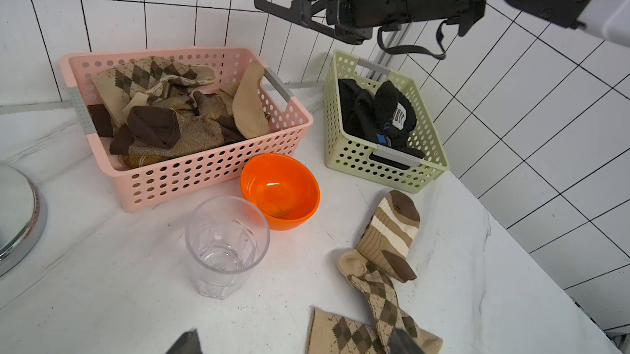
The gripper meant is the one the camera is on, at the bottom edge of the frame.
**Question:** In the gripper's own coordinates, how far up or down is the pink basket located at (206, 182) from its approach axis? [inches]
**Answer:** The up/down offset of the pink basket located at (206, 182) from the tool axis, in the gripper's own frame, is 4.0 in down.

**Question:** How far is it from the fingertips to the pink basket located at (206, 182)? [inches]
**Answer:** The straight-line distance between the gripper tips and the pink basket located at (206, 182) is 13.1 in.

